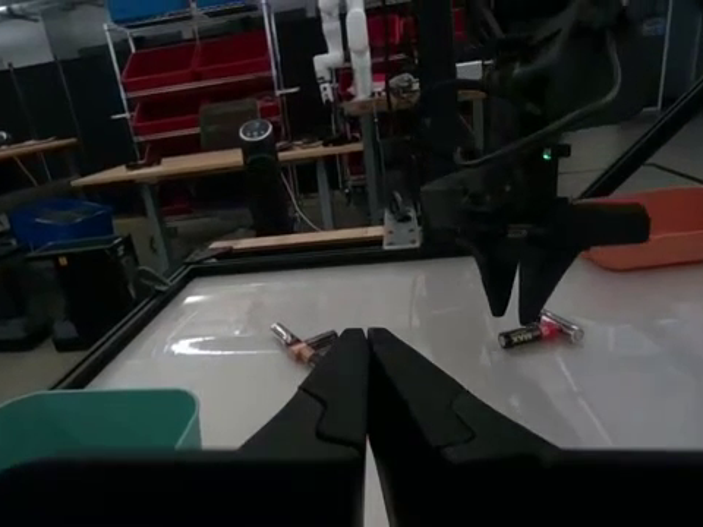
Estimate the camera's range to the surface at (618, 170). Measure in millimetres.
615 millimetres.

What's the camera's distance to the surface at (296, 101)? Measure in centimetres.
352.9 centimetres.

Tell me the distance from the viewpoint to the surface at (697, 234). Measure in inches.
20.4 inches.

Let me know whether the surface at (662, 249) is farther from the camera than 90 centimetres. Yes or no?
No.

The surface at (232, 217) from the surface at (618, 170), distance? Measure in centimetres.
308.7 centimetres.

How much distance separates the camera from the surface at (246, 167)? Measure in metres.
1.655 metres.

